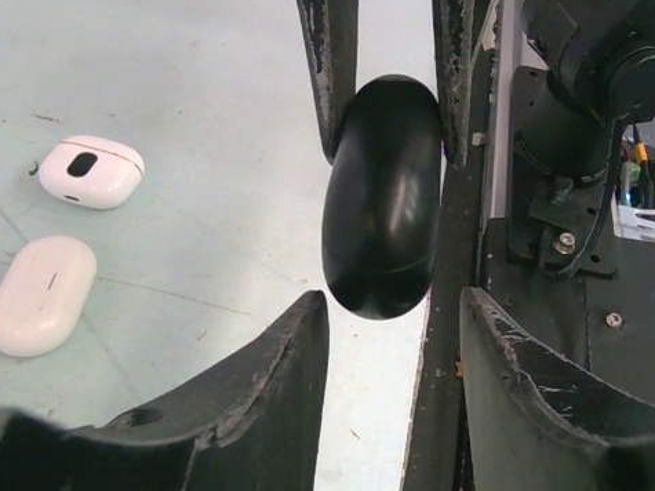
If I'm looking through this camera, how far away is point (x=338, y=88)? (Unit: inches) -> 5.5 inches
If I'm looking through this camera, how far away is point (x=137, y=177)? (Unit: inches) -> 14.5 inches
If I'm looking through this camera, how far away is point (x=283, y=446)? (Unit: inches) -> 3.7 inches
